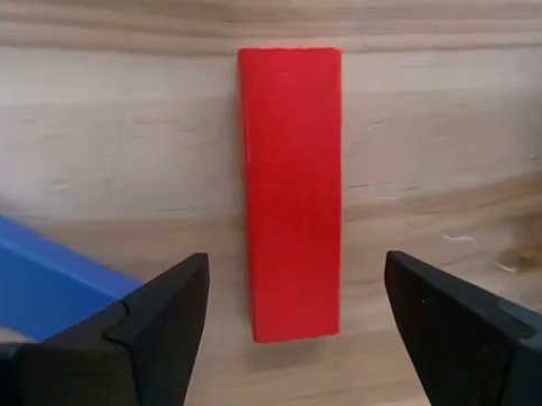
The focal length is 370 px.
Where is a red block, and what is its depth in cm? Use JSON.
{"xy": [288, 77], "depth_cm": 10.3}
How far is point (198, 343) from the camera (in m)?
0.094
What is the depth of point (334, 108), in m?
0.108
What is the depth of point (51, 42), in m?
0.105
